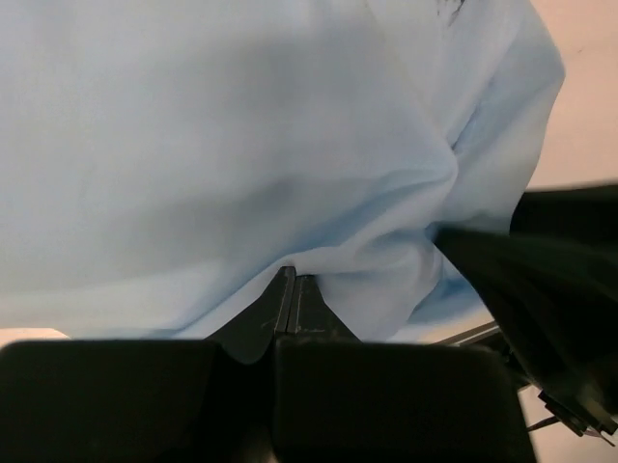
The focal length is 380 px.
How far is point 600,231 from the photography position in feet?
0.486

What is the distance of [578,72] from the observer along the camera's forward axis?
0.432 m

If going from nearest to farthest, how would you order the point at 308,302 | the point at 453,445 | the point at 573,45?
the point at 453,445 → the point at 308,302 → the point at 573,45

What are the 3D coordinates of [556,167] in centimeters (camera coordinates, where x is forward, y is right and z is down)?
(46.1, 31.0, -8.4)

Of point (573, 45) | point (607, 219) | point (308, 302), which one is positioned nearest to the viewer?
point (308, 302)

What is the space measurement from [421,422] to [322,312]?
6.8 centimetres

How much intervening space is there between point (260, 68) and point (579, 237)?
165 millimetres

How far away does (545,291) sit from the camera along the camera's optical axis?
134 millimetres

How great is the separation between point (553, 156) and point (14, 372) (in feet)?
1.790

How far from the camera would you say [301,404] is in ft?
0.097

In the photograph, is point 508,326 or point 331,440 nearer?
point 331,440

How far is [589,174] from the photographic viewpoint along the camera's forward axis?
19.00 inches

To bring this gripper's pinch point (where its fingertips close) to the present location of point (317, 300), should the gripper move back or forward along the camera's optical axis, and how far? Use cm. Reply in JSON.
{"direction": "back", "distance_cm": 4.5}

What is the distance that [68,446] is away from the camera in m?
0.027

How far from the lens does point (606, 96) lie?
1.490 feet

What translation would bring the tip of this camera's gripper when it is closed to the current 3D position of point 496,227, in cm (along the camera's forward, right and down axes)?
(4.1, 10.2, -2.1)

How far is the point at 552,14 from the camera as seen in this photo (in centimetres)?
39.9

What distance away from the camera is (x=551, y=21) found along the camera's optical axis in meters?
0.401

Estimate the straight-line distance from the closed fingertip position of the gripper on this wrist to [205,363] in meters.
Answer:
0.113

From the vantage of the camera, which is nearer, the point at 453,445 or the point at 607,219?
the point at 453,445

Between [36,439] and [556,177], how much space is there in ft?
1.829

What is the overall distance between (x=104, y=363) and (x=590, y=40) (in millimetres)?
570

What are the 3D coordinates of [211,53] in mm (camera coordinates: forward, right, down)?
(183, -48, -90)

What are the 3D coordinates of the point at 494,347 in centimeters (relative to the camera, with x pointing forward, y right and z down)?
(49.5, 24.9, 15.1)

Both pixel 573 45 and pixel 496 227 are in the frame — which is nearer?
pixel 496 227

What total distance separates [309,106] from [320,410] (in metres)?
0.179
